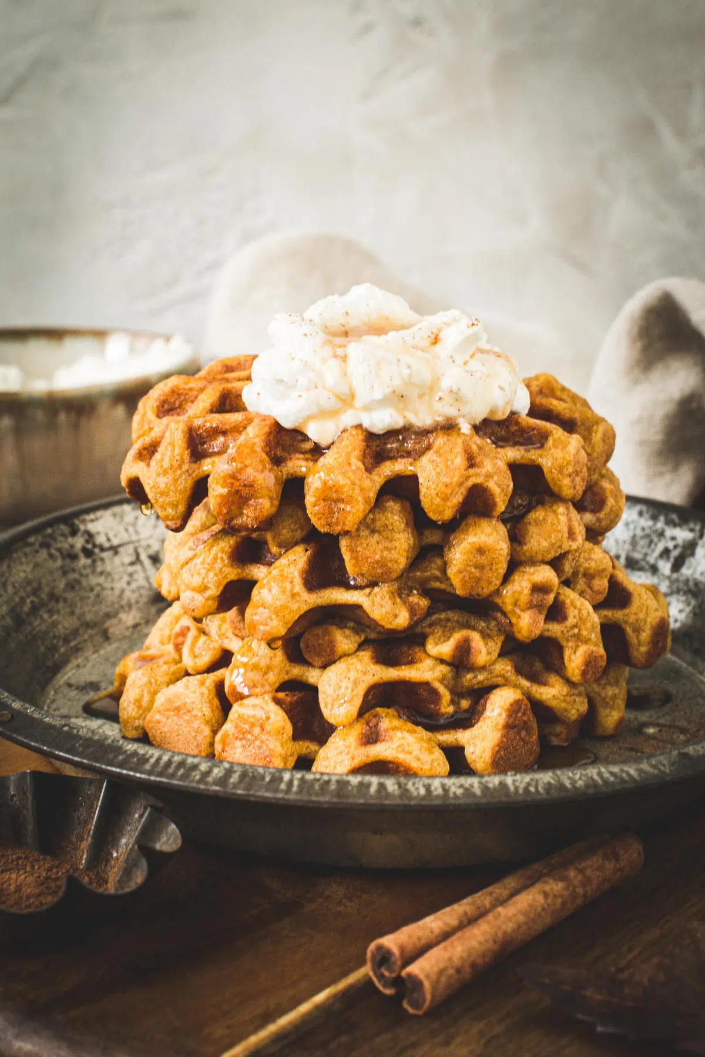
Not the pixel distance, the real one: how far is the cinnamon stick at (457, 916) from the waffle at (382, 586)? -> 8.4 centimetres
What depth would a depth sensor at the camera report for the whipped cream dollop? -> 34.3 centimetres
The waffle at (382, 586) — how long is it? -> 12.7 centimetres
